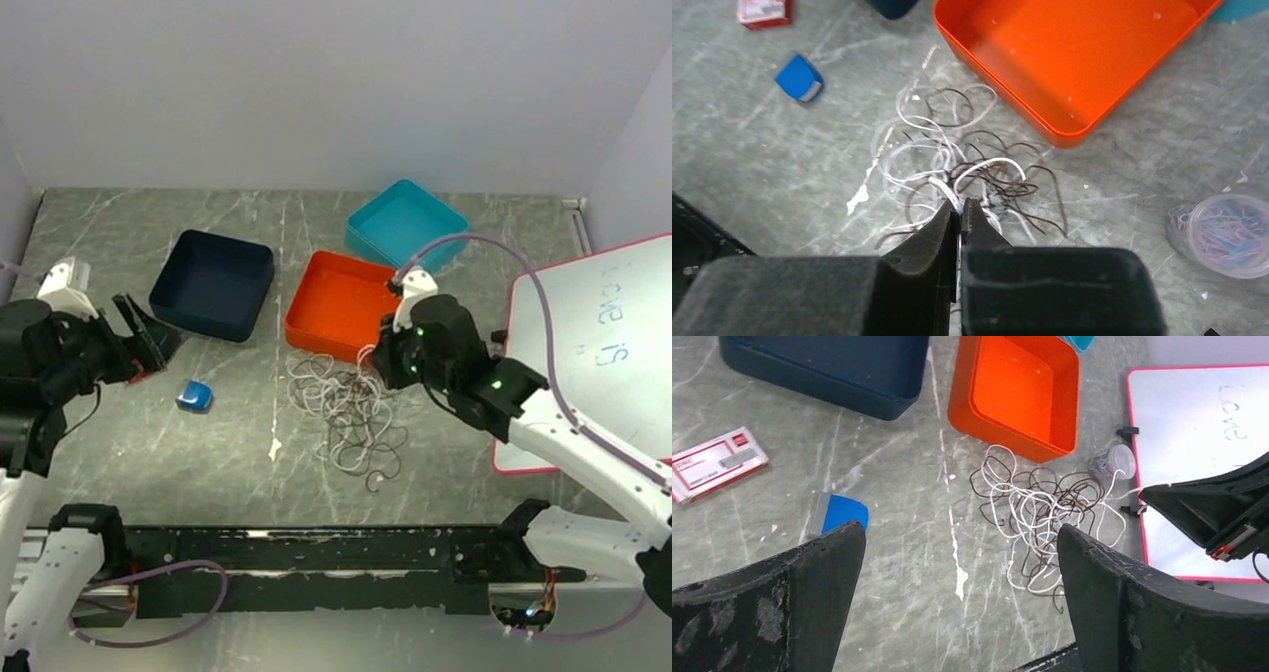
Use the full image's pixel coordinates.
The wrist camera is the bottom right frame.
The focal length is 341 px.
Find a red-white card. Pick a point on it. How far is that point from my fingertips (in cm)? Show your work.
Where the fingertips would meet: pixel (959, 525), depth ≈ 14.9 cm
Red-white card: pixel (711, 463), depth ≈ 28.5 cm
Ahead = object depth - fingertip depth = 28.5 - 14.9 = 13.6 cm
Right of the fingertips ≈ -21.6 cm
Down from the fingertips ≈ -3.6 cm
Straight-line distance = √(ahead² + right² + down²) = √(13.6² + (-21.6)² + (-3.6)²) = 25.8 cm
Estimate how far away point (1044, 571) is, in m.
0.495
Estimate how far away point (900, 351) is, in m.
0.422
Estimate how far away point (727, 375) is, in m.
0.315
